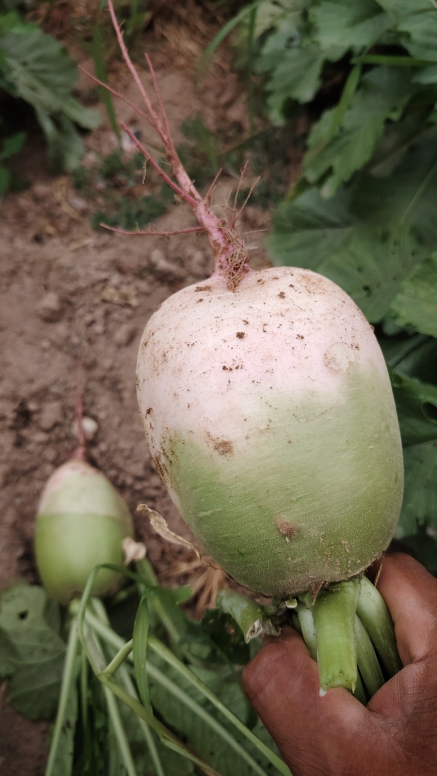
**Tell me if the radish at column 272, row 428 is wider than 4 cm. Yes or no?**
Yes.

**How far is the radish at column 272, row 428 to the radish stem at column 336, row 634 in cm? Roughly is fine. Reply in plain English.**
A string stretched from the radish at column 272, row 428 to the radish stem at column 336, row 634 would measure 8 cm.

**Planning a pinch grasp on the small radish at column 80, row 529: how wide is it in cm? Roughly is fine. Reply in plain English.**
The true width of the small radish at column 80, row 529 is 5 cm.

